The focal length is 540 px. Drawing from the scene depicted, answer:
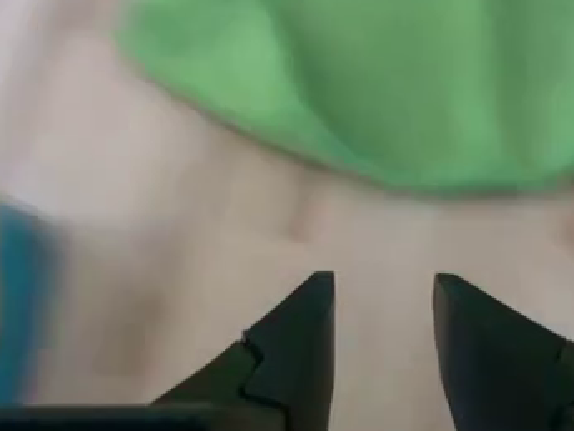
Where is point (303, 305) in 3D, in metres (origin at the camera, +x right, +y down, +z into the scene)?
(0.003, 0.015, 0.089)

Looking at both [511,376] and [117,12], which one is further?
[117,12]

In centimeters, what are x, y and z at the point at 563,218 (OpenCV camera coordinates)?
(9.1, 0.1, 16.9)

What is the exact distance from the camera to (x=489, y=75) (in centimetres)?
19.1

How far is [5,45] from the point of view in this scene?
0.928ft

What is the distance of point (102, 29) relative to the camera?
0.865 ft

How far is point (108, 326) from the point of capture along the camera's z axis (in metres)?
0.214

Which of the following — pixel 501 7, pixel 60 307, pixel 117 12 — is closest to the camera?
pixel 501 7

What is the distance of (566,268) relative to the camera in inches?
6.46

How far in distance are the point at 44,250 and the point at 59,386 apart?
5.7 cm

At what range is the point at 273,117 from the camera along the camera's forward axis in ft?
0.710

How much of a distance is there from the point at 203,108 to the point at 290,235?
0.230 feet

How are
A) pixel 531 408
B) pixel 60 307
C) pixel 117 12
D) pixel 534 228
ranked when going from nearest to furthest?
pixel 531 408, pixel 534 228, pixel 60 307, pixel 117 12

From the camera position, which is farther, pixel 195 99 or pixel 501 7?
pixel 195 99

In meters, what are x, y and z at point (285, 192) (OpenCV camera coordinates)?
(0.000, -0.009, 0.206)

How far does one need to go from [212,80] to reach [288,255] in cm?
8.6

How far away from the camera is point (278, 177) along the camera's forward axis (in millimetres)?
208

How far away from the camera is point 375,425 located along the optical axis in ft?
0.561

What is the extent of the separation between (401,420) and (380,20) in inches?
5.91

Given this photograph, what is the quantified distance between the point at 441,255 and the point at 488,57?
0.253 ft

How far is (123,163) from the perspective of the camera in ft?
0.771

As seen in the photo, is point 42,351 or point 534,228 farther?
point 42,351

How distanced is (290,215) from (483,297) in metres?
0.118
